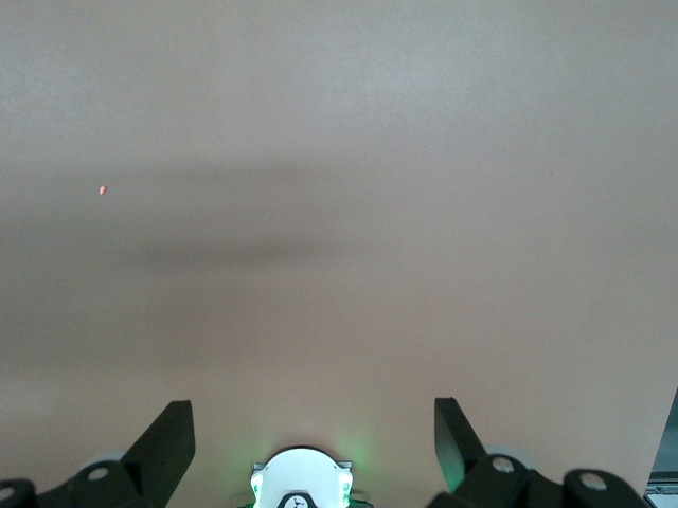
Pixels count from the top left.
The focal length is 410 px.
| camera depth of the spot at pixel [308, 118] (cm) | 56.2 |
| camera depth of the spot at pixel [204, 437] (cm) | 73.4 |
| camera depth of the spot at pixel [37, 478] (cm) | 75.6 |
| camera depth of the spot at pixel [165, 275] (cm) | 63.1 |
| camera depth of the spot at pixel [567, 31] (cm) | 53.3 |
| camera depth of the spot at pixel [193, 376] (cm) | 69.1 |
